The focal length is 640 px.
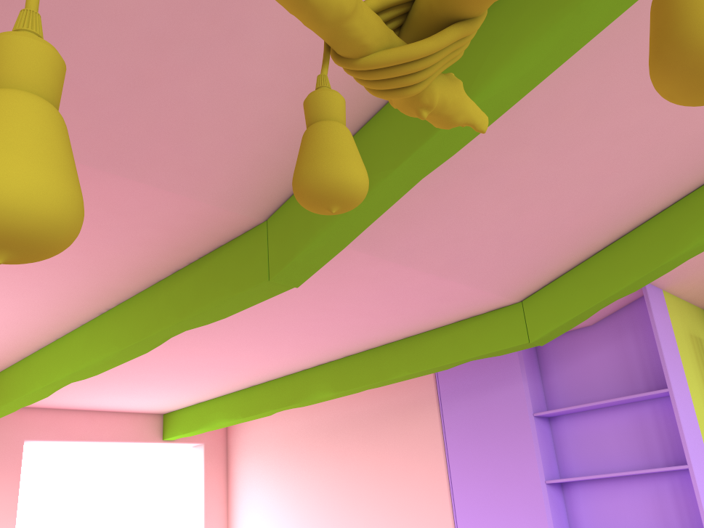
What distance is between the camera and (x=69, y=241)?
0.46 metres

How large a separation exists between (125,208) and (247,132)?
0.61 meters

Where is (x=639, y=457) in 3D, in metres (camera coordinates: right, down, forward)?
(1.95, 1.31, 4.34)

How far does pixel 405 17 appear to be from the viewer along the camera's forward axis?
102 centimetres

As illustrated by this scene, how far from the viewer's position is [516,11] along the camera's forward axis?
198 centimetres

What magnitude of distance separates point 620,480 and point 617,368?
30.0 inches

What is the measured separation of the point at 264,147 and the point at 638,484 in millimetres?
3548

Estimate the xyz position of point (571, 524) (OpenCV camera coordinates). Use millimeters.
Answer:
(1566, 1857, 4575)

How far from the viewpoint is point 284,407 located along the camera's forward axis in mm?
5465

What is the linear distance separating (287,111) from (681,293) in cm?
373

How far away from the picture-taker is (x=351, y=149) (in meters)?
0.84

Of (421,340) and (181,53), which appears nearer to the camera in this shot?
(181,53)

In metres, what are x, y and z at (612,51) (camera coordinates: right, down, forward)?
(0.97, -0.79, 2.39)

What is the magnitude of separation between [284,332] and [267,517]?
3.09 m

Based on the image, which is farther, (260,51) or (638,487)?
(638,487)

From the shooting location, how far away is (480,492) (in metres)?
4.85

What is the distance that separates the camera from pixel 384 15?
98cm

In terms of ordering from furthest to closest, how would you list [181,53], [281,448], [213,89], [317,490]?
[281,448] → [317,490] → [213,89] → [181,53]

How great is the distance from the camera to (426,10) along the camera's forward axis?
37.9 inches

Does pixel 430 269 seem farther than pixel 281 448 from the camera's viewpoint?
No

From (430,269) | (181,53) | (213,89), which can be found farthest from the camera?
(430,269)

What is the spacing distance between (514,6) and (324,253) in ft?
3.62

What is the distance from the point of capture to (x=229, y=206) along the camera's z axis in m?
2.56
